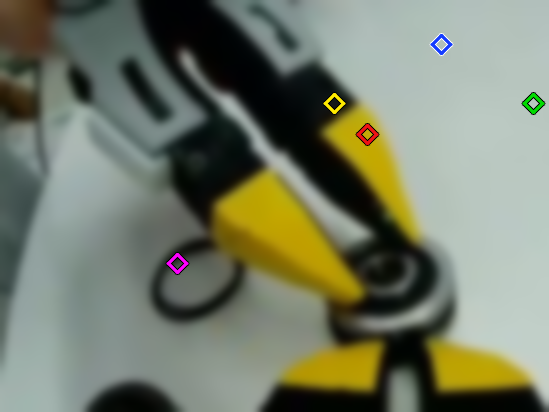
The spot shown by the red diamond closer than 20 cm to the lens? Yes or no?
Yes

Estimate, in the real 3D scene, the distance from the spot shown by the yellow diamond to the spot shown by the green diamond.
15.1 cm

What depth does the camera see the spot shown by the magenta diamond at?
19.6 cm

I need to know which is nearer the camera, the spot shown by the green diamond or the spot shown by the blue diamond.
The spot shown by the green diamond

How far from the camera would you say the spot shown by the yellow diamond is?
13.5 cm

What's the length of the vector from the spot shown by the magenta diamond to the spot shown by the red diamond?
11.0 cm

